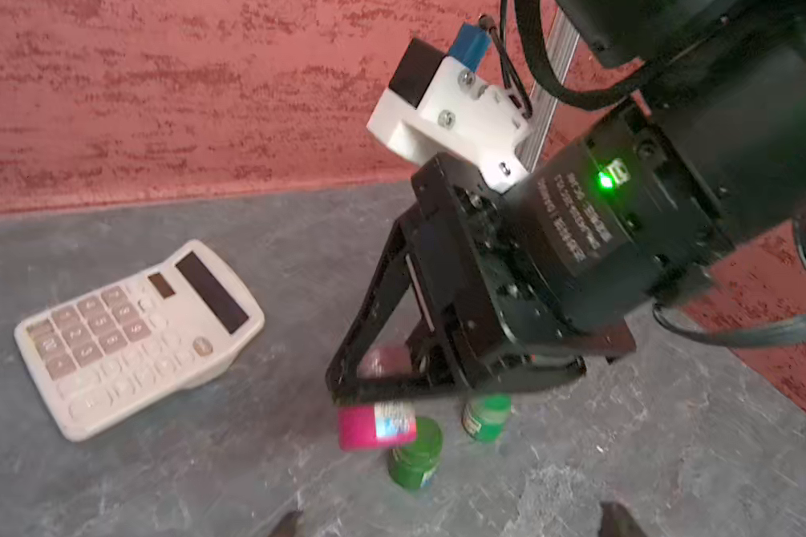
Q1. What's the distance from the claw tips to the paint jar (mm)? Digits only.
A1. 117

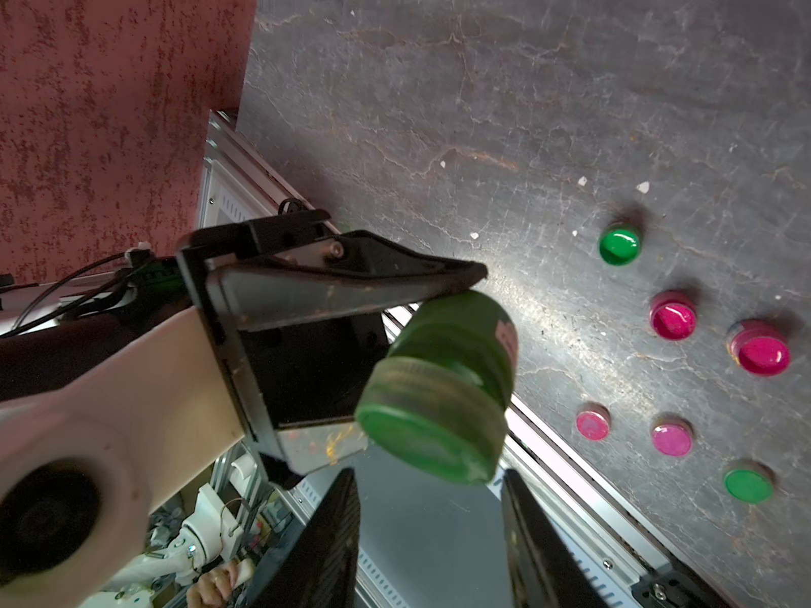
Q2. What's the distance from the claw tips to the lid at pixel column 425, row 420 (mm)? Digits only.
A2. 40

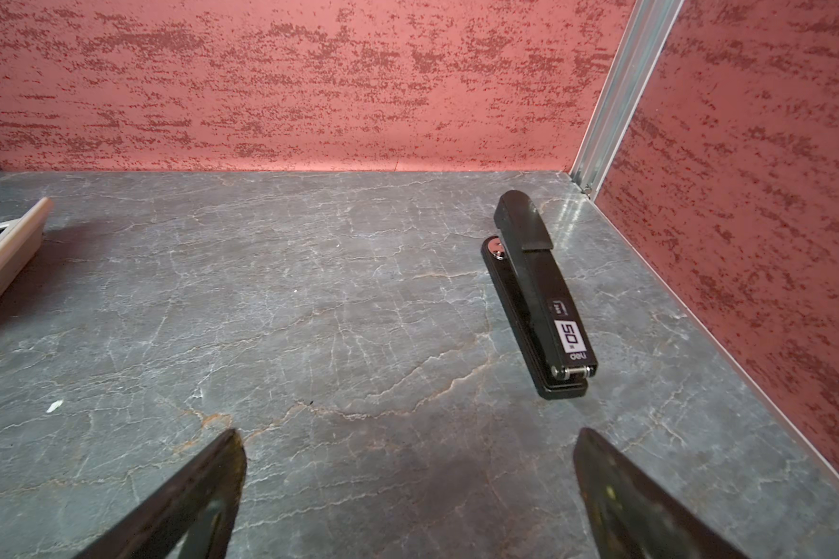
Q3. What's the distance from the claw tips to the black stapler (mm)? Digits only.
A3. 151

